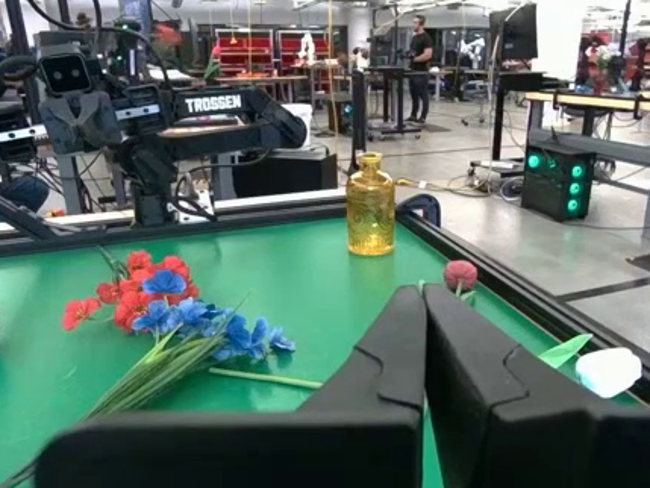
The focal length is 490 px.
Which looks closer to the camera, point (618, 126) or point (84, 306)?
point (84, 306)

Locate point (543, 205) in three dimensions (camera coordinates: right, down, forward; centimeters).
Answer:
(158.5, -28.0, 343.5)

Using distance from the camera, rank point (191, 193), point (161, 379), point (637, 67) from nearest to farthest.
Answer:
point (161, 379), point (191, 193), point (637, 67)

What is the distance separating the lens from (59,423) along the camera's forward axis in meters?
0.37

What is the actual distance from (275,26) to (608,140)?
10.542ft

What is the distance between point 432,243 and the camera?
66.7cm

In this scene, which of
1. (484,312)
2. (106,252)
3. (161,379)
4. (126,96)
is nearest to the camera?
(161,379)

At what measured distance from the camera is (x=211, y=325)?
42.1 centimetres

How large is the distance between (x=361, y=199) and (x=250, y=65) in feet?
14.78

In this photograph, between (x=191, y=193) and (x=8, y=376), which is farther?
(x=191, y=193)

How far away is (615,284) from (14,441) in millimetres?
2636

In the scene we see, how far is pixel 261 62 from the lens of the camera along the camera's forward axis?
187.98 inches

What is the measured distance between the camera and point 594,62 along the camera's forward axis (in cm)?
319.9

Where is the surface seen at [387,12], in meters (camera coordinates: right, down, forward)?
(0.631, -2.329, 4.837)

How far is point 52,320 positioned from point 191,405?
0.23 metres

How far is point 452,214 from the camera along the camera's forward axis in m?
3.56

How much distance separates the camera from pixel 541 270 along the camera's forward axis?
8.483ft

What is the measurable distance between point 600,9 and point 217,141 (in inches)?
169.07

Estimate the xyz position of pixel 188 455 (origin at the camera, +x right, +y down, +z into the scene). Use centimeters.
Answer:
(-0.9, 1.4, 3.5)

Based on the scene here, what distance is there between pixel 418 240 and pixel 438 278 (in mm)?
127

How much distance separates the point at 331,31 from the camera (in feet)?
15.63

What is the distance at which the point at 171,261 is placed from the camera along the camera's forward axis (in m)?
0.50

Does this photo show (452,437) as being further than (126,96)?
No
